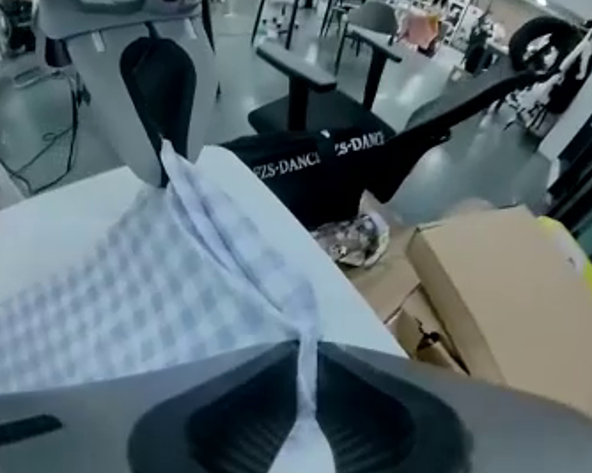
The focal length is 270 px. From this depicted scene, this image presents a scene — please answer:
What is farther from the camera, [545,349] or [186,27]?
[545,349]

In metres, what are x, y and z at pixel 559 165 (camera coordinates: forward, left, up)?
(2.187, -2.998, 0.757)

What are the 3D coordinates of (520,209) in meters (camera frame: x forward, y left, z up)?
(0.302, -0.313, 0.032)

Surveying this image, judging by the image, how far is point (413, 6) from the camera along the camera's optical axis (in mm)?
3453

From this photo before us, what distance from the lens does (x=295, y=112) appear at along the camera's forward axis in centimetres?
72.5

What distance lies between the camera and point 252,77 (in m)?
2.179

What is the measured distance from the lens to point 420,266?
283 mm

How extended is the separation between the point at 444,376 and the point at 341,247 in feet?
1.508

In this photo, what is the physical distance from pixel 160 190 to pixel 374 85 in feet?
3.839

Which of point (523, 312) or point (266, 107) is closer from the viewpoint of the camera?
point (523, 312)

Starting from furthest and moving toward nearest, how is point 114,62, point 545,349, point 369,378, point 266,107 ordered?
point 266,107
point 545,349
point 114,62
point 369,378

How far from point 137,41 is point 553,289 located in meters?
0.441

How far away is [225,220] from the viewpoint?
0.142m

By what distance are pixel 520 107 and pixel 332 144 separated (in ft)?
12.518

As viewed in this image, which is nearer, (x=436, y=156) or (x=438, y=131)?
(x=438, y=131)

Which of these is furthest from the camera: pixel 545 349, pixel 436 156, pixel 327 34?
pixel 327 34

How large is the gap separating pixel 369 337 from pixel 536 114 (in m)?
3.830

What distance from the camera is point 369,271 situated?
1.610ft

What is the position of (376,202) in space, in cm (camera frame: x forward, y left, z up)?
(71.3, -22.3, 9.2)

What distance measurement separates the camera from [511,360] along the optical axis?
0.619 feet

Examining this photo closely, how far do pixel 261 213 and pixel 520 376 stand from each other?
30.7cm

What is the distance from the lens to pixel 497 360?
19.1 cm

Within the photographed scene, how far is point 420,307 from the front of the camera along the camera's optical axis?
0.280 m
